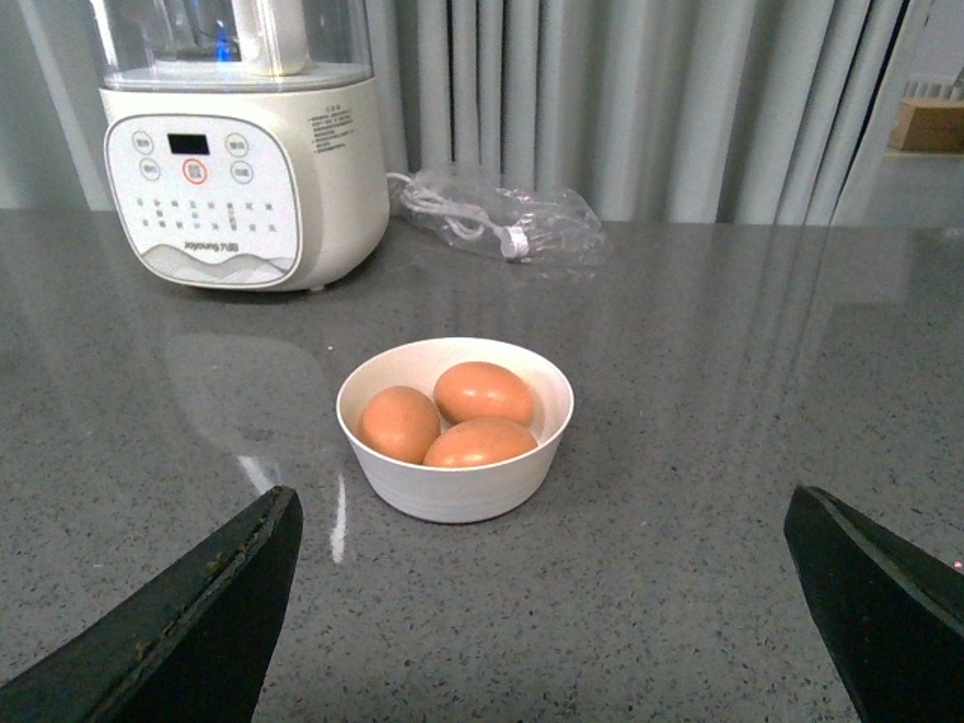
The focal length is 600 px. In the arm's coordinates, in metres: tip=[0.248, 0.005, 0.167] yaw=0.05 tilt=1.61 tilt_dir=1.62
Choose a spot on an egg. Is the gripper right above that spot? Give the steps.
Egg: at (399, 425)
Where the gripper would land: below the image
Error right in the image ≈ -0.050 m
Error up in the image ≈ 0.170 m
Image right, in the arm's axes = (cos(yaw), sin(yaw)) = (cos(0.05), sin(0.05)) = (0.999, 0.050)
Image up, in the arm's axes = (-sin(yaw), cos(yaw)) = (-0.050, 0.999)
Move = error right × image right + error up × image up = -0.050 × (0.999, 0.050) + 0.170 × (-0.050, 0.999) = (-0.058, 0.167) m
Goal = tip + move = (0.248, 0.005) + (-0.058, 0.167) = (0.190, 0.172) m
Length of the move = √((-0.058)² + 0.167²) = 0.177 m
Lined up (within 0.02 m)? 0.177 ≥ 0.02, so no
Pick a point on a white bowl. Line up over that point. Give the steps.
White bowl: at (427, 493)
Where the gripper would land: below the image
Error right in the image ≈ -0.034 m
Error up in the image ≈ 0.135 m
Image right, in the arm's axes = (cos(yaw), sin(yaw)) = (cos(0.05), sin(0.05)) = (0.999, 0.050)
Image up, in the arm's axes = (-sin(yaw), cos(yaw)) = (-0.050, 0.999)
Move = error right × image right + error up × image up = -0.034 × (0.999, 0.050) + 0.135 × (-0.050, 0.999) = (-0.041, 0.133) m
Goal = tip + move = (0.248, 0.005) + (-0.041, 0.133) = (0.207, 0.138) m
Length of the move = √((-0.041)² + 0.133²) = 0.139 m
Already lined up (within 0.02 m)? 0.139 ≥ 0.02, so no
